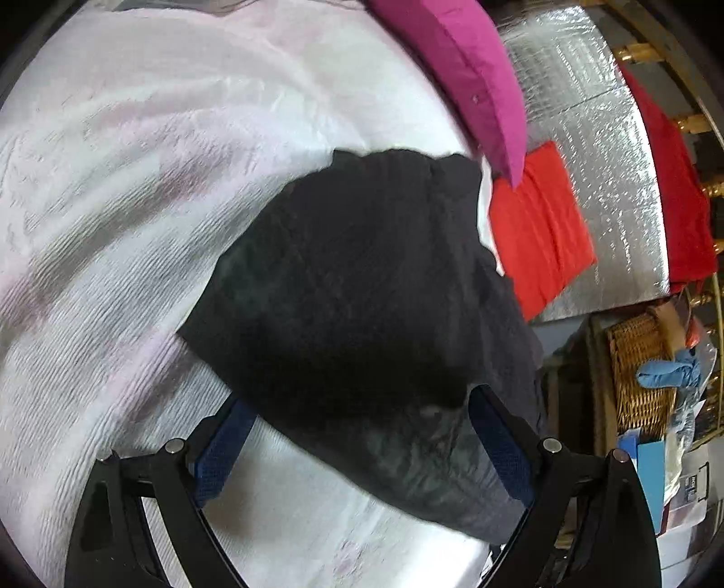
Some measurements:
[request] Find the distance between pixel (532, 121) and the camera.
[reply] about 52.0 centimeters
[request] Which sits in front relative to the camera, pixel (193, 205) or pixel (502, 263)?
[reply] pixel (193, 205)
[request] How far apart, point to point, are pixel (432, 362) and pixel (399, 541)?
[reply] about 15.1 centimeters
[request] What distance is pixel (213, 256) from the camera at?
[reply] about 10.4 centimeters
[request] Distance of pixel (432, 362) from the lens?
[reply] about 12.1 centimeters
[request] I'd like to know which is nearer the camera: pixel (399, 541) or pixel (584, 279).
[reply] pixel (399, 541)
[request] Kindly provide the distance between pixel (584, 279) and pixel (502, 263).
[reply] about 48.9 centimeters
